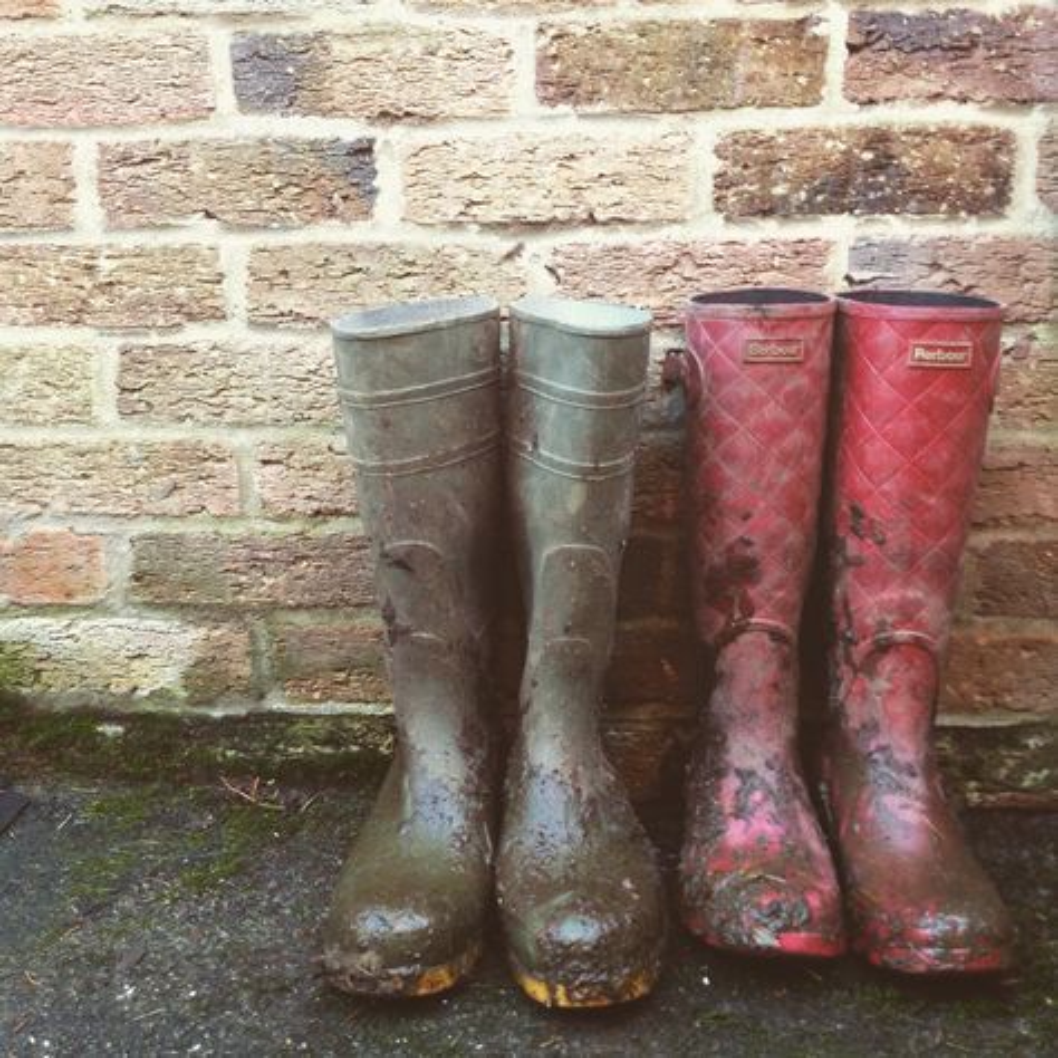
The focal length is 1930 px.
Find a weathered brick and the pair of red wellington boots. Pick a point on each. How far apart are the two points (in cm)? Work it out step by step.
Weathered brick: at (864, 170), depth ≈ 133.2 cm
Pair of red wellington boots: at (869, 610), depth ≈ 129.4 cm
Gap across the image ≈ 30.3 cm
Depth gap = 133.2 − 129.4 = 3.8 cm
Straight-line distance = √(gap across the image² + depth gap²) = √(30.3² + 3.8²) = 30.5 cm
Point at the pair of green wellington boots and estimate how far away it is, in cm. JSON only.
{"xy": [445, 646], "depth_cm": 127.9}
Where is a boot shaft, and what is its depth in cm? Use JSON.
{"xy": [907, 460], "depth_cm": 127.0}
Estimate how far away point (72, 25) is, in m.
1.34
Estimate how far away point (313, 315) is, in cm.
138.1
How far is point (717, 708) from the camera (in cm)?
131.1
